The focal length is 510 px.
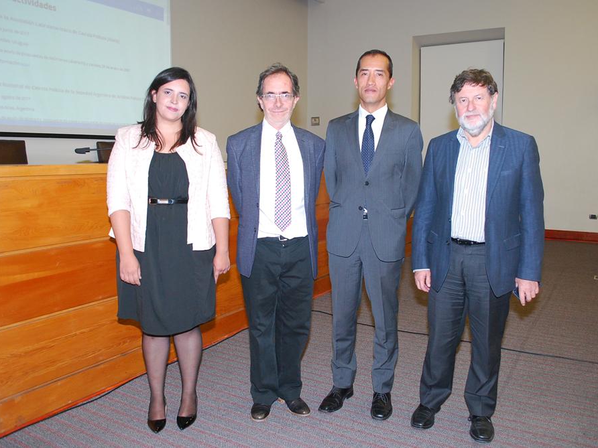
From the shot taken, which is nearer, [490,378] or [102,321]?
[490,378]

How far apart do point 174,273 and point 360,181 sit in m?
0.93

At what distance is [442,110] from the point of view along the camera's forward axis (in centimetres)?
803

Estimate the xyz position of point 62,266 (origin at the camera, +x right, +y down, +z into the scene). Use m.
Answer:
(-1.15, 0.21, 2.53)

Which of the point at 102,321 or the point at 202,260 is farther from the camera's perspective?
the point at 102,321

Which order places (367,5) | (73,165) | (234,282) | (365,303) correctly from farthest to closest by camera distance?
1. (367,5)
2. (365,303)
3. (234,282)
4. (73,165)

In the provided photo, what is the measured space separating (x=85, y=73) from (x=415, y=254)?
4276mm

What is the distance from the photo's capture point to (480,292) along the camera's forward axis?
7.18ft

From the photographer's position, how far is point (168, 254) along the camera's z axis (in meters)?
2.21

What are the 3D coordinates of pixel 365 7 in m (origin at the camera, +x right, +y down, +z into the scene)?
(1.08, -3.54, 8.35)

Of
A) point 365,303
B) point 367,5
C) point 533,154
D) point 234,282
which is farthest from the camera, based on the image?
point 367,5

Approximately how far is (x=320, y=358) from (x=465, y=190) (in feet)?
4.99

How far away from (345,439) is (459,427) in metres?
0.55

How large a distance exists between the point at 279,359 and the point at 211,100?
17.2 feet

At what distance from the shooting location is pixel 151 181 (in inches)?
85.1

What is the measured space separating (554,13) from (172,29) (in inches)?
202

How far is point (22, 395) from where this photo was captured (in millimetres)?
2396

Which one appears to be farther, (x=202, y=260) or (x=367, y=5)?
(x=367, y=5)

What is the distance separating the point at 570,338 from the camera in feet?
11.4

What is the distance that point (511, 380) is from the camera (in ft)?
9.44

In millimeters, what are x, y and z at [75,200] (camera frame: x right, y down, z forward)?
(-1115, -117, 2592)

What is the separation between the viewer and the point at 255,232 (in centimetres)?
232

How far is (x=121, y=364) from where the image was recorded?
285cm
